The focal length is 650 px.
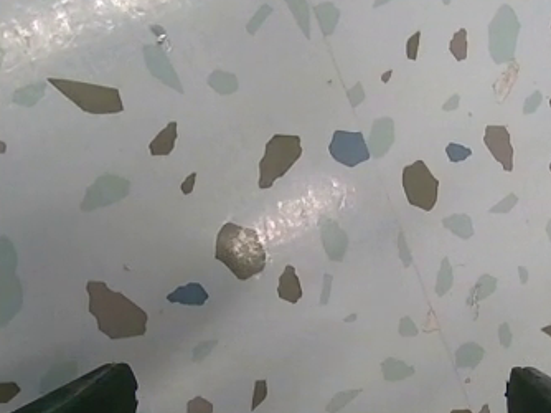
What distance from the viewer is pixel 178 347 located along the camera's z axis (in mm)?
195

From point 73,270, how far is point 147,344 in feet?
0.099

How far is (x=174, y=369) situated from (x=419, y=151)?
0.365 feet

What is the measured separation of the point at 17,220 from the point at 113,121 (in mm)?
36

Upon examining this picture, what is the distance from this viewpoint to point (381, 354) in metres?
0.227

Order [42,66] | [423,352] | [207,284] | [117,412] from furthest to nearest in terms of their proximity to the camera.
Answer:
[423,352], [207,284], [42,66], [117,412]

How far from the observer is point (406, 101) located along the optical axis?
8.74 inches

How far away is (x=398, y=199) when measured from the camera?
22.5 centimetres

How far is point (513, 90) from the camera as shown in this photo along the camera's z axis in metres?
0.243

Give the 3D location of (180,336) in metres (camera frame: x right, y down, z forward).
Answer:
(-0.028, 0.039, 0.195)

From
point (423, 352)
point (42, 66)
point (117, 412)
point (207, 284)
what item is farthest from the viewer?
point (423, 352)

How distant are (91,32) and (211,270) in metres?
0.072

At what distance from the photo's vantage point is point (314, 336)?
0.214 meters

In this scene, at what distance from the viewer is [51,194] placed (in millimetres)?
177

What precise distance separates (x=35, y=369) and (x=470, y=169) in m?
0.161

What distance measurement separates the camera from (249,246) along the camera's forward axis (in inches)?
7.94

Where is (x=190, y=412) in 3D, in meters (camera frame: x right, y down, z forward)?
(-0.026, 0.064, 0.198)

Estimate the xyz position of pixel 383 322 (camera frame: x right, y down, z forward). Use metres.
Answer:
(0.039, 0.042, 0.226)

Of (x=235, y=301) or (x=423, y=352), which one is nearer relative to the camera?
(x=235, y=301)

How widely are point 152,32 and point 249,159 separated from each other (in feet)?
0.144

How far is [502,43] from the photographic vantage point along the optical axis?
0.781 ft

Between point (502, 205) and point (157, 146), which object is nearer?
point (157, 146)

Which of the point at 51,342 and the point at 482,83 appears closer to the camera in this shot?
the point at 51,342
